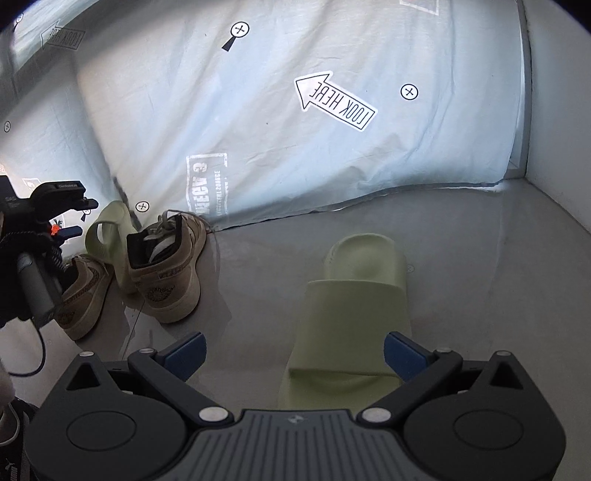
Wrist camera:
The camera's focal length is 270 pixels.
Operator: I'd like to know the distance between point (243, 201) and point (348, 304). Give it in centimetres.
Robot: That's roughly 34.1 cm.
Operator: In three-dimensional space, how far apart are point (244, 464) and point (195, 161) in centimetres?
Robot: Best guess: 49.6 cm.
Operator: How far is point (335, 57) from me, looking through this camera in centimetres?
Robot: Roughly 32.1 cm.
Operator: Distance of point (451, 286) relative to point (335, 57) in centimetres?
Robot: About 36.1 cm.
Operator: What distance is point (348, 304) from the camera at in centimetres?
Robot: Roughly 21.6 cm from the viewpoint.
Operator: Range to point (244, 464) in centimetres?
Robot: 4.1 cm, roughly.
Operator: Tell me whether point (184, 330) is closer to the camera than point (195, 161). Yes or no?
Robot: Yes
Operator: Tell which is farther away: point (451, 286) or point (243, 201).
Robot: point (243, 201)
